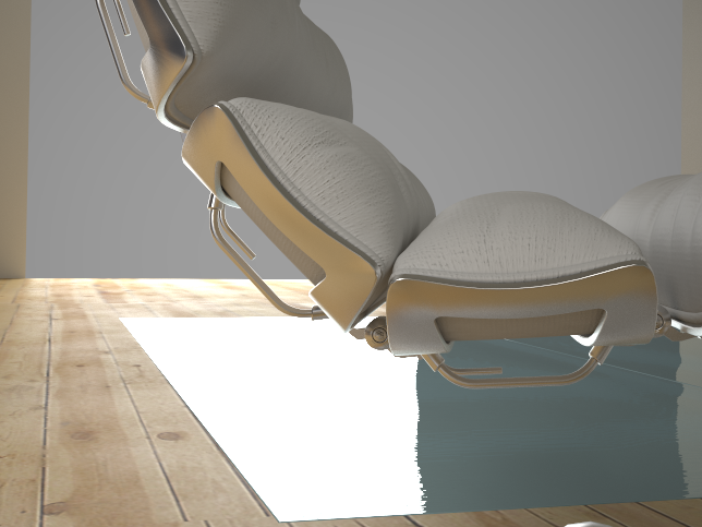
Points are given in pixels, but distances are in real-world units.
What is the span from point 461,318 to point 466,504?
74 cm

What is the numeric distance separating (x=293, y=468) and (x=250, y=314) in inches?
92.0

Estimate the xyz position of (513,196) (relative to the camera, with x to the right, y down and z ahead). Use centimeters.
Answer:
(9, -4, 55)

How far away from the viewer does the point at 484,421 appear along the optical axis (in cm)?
169

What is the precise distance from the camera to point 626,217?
0.79m

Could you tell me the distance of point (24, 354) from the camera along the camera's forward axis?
2.39m

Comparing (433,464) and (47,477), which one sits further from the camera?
(433,464)

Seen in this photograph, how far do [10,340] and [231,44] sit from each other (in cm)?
235

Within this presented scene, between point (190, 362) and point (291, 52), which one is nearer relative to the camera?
point (291, 52)

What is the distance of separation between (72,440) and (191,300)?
2845mm

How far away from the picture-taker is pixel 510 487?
1263 mm

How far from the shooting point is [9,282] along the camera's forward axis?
17.6 feet

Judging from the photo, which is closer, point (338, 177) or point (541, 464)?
point (338, 177)

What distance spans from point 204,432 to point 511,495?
531 millimetres

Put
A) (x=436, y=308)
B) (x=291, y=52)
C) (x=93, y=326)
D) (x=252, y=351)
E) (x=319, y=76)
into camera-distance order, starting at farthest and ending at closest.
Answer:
(x=93, y=326), (x=252, y=351), (x=319, y=76), (x=291, y=52), (x=436, y=308)

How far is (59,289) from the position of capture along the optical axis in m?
4.81

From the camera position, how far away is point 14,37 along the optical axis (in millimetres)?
5681

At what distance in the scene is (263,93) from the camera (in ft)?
2.02

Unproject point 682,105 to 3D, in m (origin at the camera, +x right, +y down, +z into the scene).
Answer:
(2.39, -1.15, 7.11)

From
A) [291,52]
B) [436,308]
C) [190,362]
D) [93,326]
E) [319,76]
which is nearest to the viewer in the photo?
[436,308]

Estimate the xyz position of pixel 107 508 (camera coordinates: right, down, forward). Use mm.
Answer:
(-279, 281, 1107)

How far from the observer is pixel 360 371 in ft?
7.35

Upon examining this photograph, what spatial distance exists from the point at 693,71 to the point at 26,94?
15.4 ft
